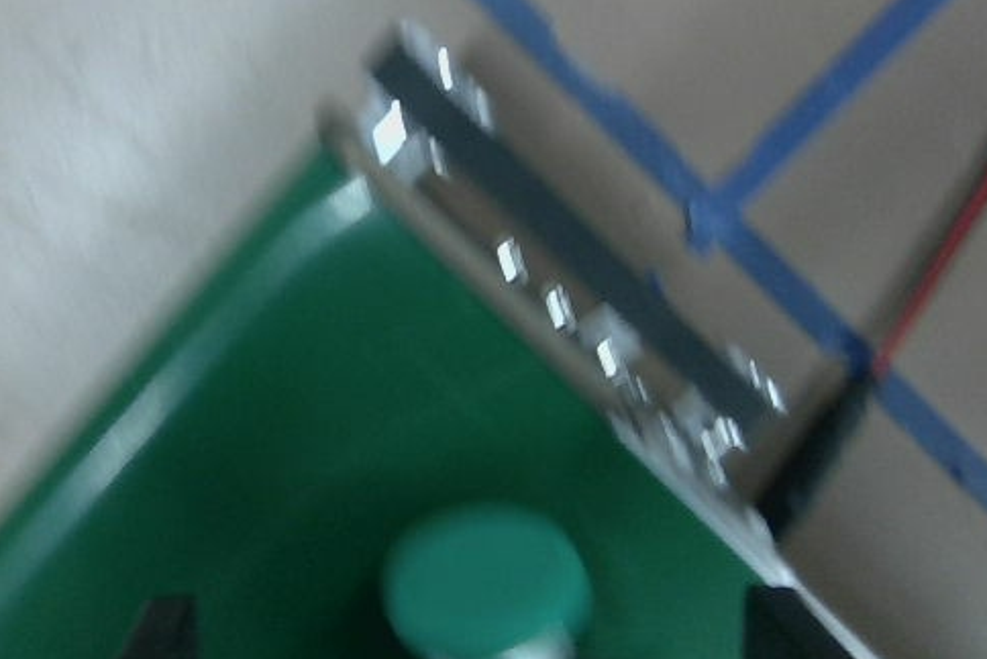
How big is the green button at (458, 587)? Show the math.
Real span ≈ 4.4 cm
Endpoints: (385, 609), (575, 553)
Span in the image = √((575 - 385)² + (609 - 553)²) = 198 px
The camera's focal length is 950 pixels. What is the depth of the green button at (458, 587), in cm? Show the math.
Depth = focal length × real span / span in the image = 950 × 4.4 / 198 = 21.1 cm
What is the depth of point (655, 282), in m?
0.270
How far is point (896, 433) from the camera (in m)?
0.278
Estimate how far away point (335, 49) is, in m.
0.258
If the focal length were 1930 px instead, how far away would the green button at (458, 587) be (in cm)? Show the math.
Depth = focal length × real span / span in the image = 1930 × 4.4 / 198 = 42.9 cm
